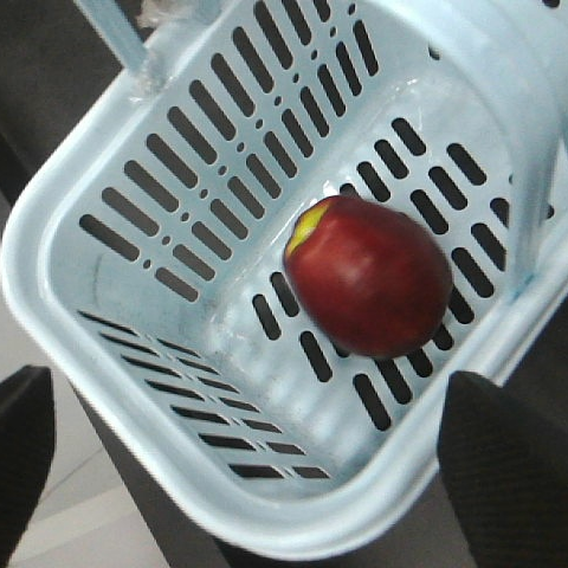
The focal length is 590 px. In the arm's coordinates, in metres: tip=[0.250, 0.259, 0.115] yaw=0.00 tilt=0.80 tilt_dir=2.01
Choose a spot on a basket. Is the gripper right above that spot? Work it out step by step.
Basket: pixel (454, 111)
Going straight down, the gripper lands at: (406, 451)
Gap right in the image ~ 0.041 m
Gap up in the image ~ 0.189 m
Image right, in the arm's axes = (cos(yaw), sin(yaw)) = (cos(0.00), sin(0.00)) = (1.000, 0.000)
Image up, in the arm's axes = (-sin(yaw), cos(yaw)) = (0.000, 1.000)
Move = gap right * image right + gap up * image up = 0.041 * (1.000, 0.000) + 0.189 * (0.000, 1.000) = (0.041, 0.189) m
New position = tip + move = (0.250, 0.259) + (0.041, 0.189) = (0.291, 0.448) m
Length of the move = sqrt(0.041**2 + 0.189**2) = 0.193 m
Lined up (within 0.02 m)? 0.193 >= 0.02, so no
